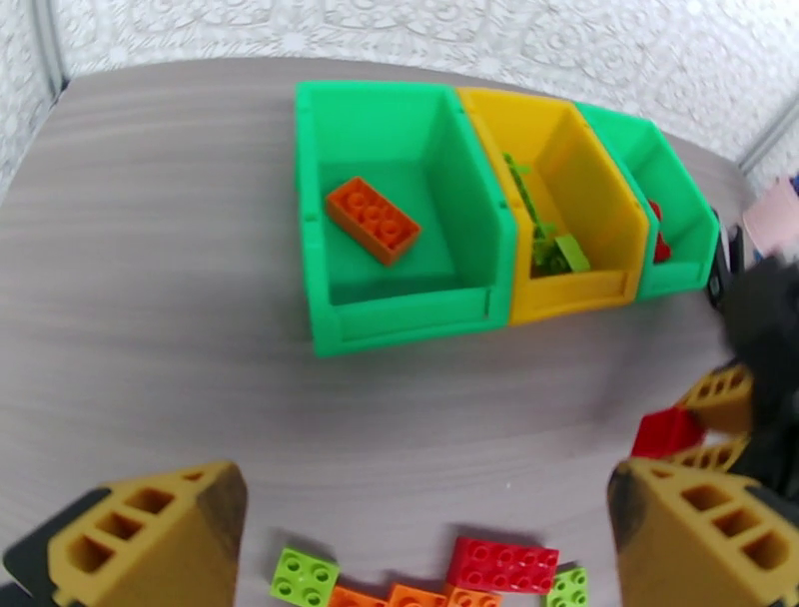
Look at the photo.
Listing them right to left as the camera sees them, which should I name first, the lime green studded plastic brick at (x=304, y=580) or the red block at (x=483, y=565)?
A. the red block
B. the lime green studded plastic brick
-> A.
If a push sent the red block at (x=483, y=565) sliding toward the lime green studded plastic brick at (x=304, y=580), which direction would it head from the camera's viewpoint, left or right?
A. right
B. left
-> B.
